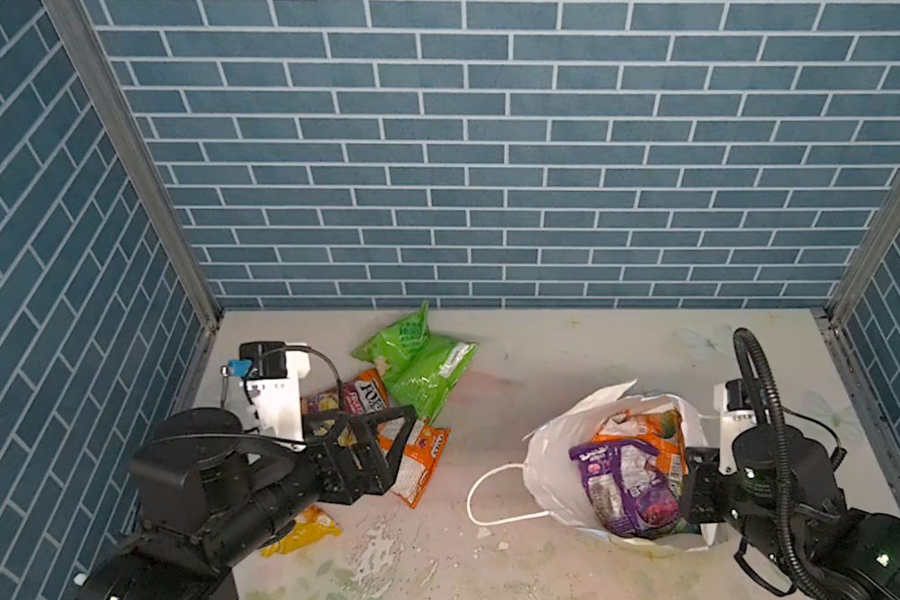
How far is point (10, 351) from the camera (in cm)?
76.5
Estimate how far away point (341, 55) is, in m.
0.916
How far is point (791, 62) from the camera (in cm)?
92.5
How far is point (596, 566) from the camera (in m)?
0.926
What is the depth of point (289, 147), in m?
1.027
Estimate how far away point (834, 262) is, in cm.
119.8
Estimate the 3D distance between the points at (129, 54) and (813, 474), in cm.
100.6
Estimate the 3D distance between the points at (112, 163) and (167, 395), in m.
0.389
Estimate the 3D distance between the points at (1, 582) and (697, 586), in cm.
85.5
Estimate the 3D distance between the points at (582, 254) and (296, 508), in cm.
78.8
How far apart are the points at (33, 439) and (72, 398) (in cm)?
8.4
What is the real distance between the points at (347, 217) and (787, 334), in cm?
82.9
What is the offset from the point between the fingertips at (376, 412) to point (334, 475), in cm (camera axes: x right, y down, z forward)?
-1.6, 4.6, -9.7
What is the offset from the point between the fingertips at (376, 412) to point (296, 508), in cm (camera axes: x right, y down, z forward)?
-4.5, 7.1, -10.4
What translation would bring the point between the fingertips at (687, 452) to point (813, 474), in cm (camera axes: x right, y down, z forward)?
3.1, -1.2, -23.4
